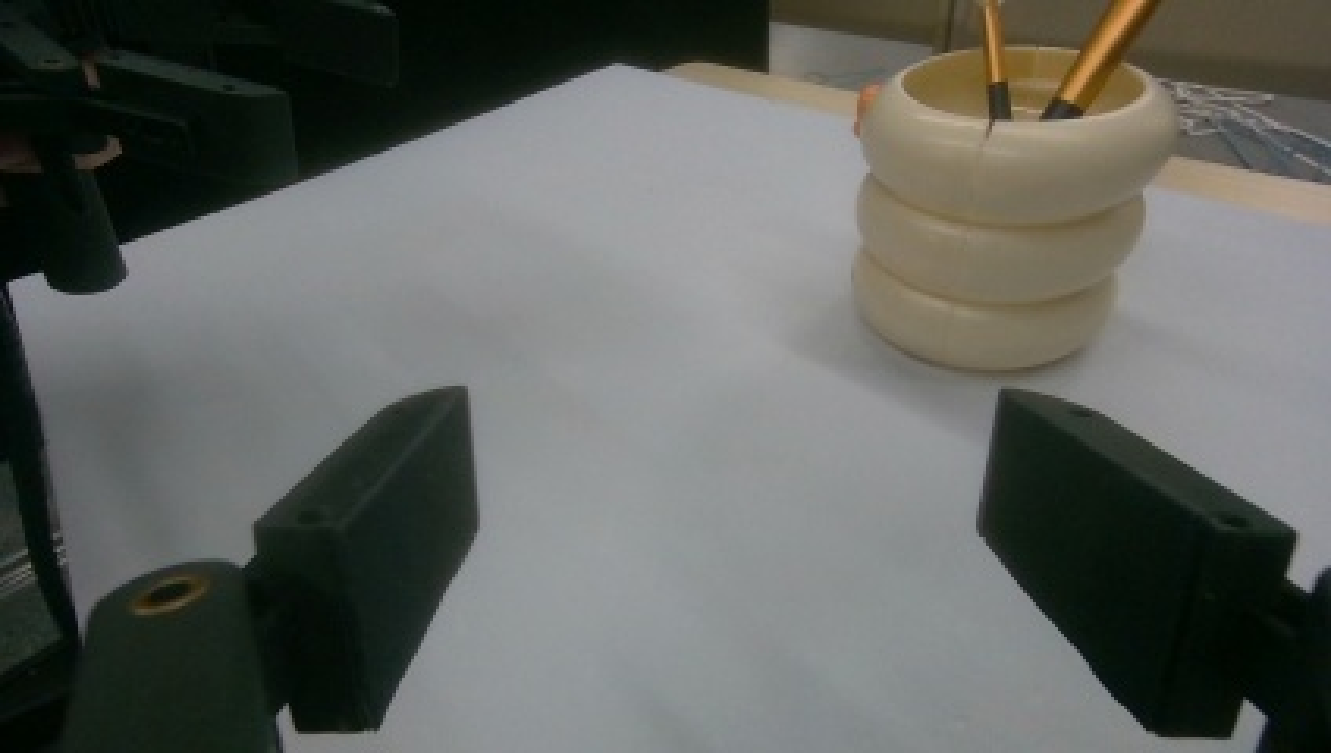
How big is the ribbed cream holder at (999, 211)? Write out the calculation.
True span ≈ 12.5 cm
Edge pixels: (1008, 367), (1022, 47)
Span in pixels = √((1022 - 1008)² + (367 - 47)²) = 320 px
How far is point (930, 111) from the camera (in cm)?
23.0
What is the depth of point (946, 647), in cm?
19.1
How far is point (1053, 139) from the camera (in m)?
0.209
